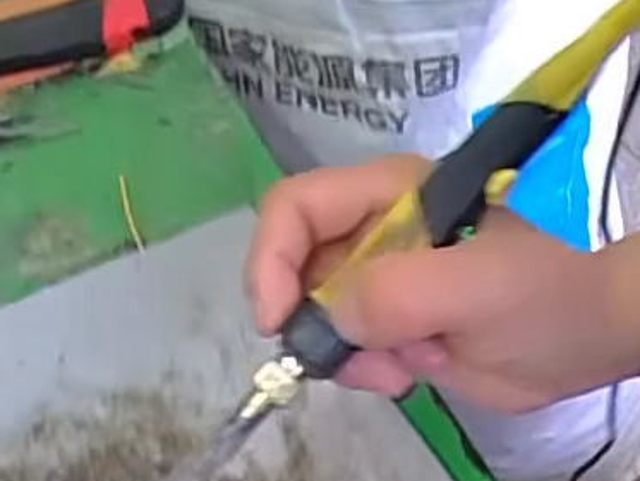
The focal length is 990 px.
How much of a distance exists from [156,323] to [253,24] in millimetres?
270

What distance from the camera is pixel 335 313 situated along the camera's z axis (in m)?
0.26

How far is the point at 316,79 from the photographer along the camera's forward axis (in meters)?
0.60

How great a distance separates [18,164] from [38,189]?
0.070 ft

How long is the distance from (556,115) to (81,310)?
20.6cm

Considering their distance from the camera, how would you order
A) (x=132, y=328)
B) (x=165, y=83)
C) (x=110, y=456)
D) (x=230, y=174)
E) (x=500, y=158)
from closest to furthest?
1. (x=500, y=158)
2. (x=110, y=456)
3. (x=132, y=328)
4. (x=230, y=174)
5. (x=165, y=83)

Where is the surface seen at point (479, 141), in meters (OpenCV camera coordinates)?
(0.045, -0.028, 0.274)

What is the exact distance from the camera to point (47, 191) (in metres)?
0.46

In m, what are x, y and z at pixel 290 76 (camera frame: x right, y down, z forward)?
(-0.017, -0.100, 0.611)

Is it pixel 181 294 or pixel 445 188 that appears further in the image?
pixel 181 294

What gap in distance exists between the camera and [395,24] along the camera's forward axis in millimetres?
553

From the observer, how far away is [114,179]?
467 mm

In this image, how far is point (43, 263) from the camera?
43.4cm

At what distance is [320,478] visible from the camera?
1.063 feet

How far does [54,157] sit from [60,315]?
11.1 cm

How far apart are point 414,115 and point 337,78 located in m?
0.05

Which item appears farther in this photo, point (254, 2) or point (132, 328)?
point (254, 2)

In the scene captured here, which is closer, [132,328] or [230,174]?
[132,328]

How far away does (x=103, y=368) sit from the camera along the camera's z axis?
37.0 cm

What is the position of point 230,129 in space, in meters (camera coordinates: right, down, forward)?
(-0.042, -0.053, 0.481)

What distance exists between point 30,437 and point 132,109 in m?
0.20

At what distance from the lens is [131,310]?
390 millimetres

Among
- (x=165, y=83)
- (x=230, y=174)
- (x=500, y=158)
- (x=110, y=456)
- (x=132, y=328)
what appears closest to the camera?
(x=500, y=158)
